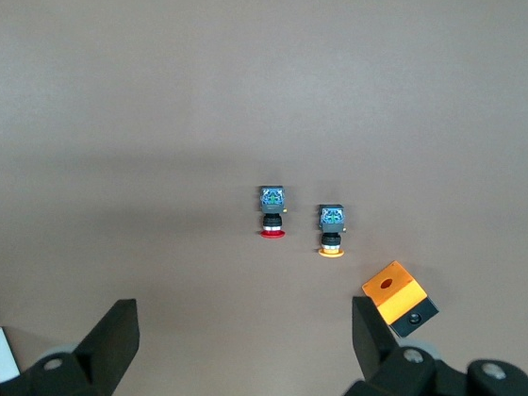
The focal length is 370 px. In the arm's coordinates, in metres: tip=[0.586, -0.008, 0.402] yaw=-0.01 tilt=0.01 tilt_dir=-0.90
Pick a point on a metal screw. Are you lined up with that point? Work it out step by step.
Metal screw: at (491, 370)
Where the gripper would land: (258, 178)
Offset right in the image ~ 0.069 m
Offset up in the image ~ 0.016 m (measured parallel to the ground, though from here the point appears below the landing spot)
Image right, in the arm's axes = (cos(yaw), sin(yaw)) = (cos(-0.01), sin(-0.01)) = (1.000, -0.010)
Image up, in the arm's axes = (-sin(yaw), cos(yaw)) = (0.010, 1.000)
Move = offset right * image right + offset up * image up = 0.069 * (1.000, -0.010) + 0.016 * (0.010, 1.000) = (0.069, 0.015) m
Target = tip + move = (0.586, -0.008) + (0.069, 0.015) = (0.655, 0.007) m
Length of the move = sqrt(0.069**2 + 0.015**2) = 0.071 m
Lined up (within 0.02 m)? 0.071 >= 0.02, so no
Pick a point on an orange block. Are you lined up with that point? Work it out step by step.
Orange block: at (393, 289)
Where the gripper would land: (258, 178)
Offset right in the image ~ 0.196 m
Offset up in the image ~ -0.158 m
Image right, in the arm's axes = (cos(yaw), sin(yaw)) = (cos(-0.01), sin(-0.01)) = (1.000, -0.010)
Image up, in the arm's axes = (-sin(yaw), cos(yaw)) = (0.010, 1.000)
Move = offset right * image right + offset up * image up = 0.196 * (1.000, -0.010) + (-0.158) * (0.010, 1.000) = (0.194, -0.160) m
Target = tip + move = (0.586, -0.008) + (0.194, -0.160) = (0.780, -0.168) m
Length of the move = sqrt(0.194**2 + (-0.160)**2) = 0.251 m
Lined up (within 0.02 m)? 0.251 >= 0.02, so no
